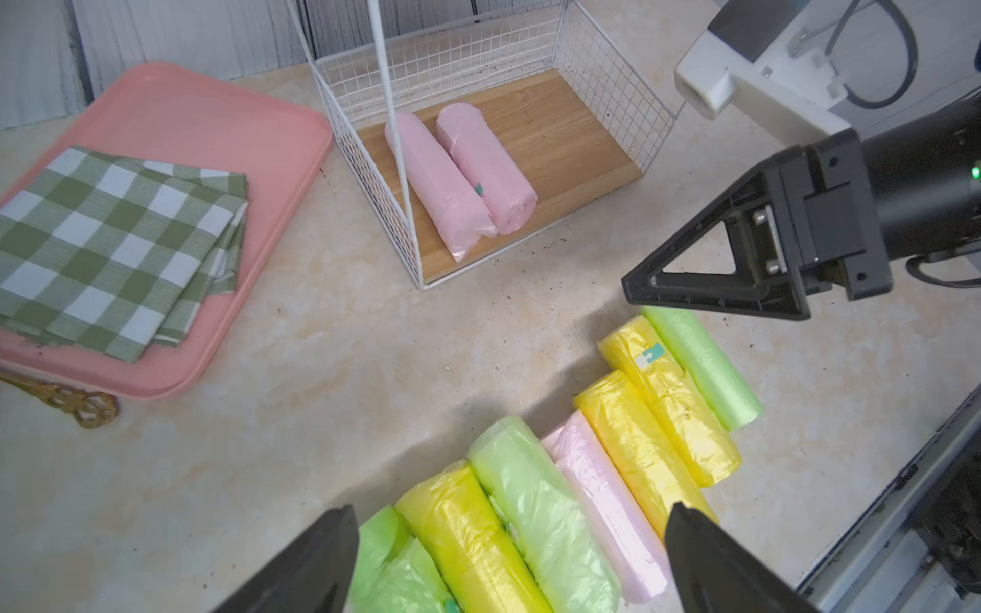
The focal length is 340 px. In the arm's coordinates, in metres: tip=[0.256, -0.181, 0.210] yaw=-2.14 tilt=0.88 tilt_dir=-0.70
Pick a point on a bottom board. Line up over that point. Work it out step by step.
Bottom board: pixel (574, 142)
Spot straight below the gripper: (468, 497)
Error right in the picture ≈ 0.113 m
Error up in the picture ≈ 0.354 m
Picture right, in the arm's axes = (cos(yaw), sin(yaw)) = (cos(-2.14), sin(-2.14)) = (-0.539, -0.842)
Picture up, in the arm's axes = (-sin(yaw), cos(yaw)) = (0.842, -0.539)
Move = error right · picture right + error up · picture up = 0.113 · (-0.539, -0.842) + 0.354 · (0.842, -0.539) = (0.237, -0.286) m
New position = tip + move = (0.256, -0.181) + (0.237, -0.286) = (0.493, -0.467) m
Distance to move = √(0.237² + (-0.286)²) = 0.371 m
Lined up before the move (within 0.02 m)? 0.371 ≥ 0.02, so no
